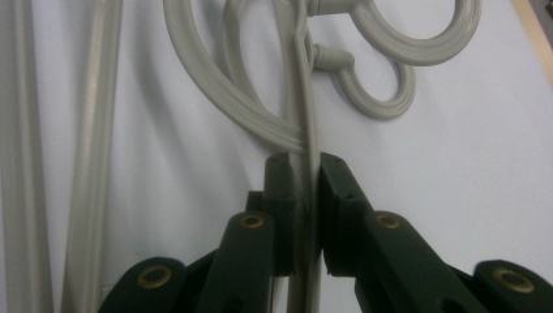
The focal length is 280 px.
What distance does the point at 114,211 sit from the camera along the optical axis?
119 mm

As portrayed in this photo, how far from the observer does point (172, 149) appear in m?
0.133

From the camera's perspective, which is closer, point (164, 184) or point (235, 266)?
point (235, 266)

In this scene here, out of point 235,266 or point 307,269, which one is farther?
point 307,269

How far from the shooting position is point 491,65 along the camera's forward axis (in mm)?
240

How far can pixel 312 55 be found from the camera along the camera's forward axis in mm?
158

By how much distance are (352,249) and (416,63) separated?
0.224 feet

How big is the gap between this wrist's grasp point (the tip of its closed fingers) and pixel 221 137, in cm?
5.0

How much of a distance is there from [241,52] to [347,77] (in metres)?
0.064

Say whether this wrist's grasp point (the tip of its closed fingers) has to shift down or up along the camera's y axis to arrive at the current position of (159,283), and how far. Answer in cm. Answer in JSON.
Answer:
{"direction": "down", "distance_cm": 1.7}

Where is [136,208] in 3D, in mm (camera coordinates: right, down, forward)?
(-60, 22, 122)

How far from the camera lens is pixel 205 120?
0.141 meters

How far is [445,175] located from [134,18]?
20.9cm

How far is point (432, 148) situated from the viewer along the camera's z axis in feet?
0.633

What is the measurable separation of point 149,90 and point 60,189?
56 mm

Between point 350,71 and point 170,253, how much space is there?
139mm

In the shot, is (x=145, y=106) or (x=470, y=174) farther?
(x=470, y=174)

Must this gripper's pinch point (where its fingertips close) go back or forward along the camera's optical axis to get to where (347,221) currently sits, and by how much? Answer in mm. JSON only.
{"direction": "back", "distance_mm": 40}

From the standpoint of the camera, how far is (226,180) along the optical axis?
0.453 ft

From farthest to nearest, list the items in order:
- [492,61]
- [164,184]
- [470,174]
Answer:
[492,61], [470,174], [164,184]

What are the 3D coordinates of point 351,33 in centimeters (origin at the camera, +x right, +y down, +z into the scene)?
(5.1, -8.3, 19.1)

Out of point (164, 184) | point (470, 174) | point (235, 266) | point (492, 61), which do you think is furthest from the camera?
point (492, 61)

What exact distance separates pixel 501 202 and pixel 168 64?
240 mm

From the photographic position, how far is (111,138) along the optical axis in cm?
12.4

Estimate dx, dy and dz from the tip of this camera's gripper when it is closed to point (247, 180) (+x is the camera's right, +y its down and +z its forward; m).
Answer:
(-0.023, 0.005, 0.029)

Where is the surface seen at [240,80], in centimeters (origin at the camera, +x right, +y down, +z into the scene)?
(-1.7, -3.7, 13.6)

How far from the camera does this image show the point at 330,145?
0.164 m
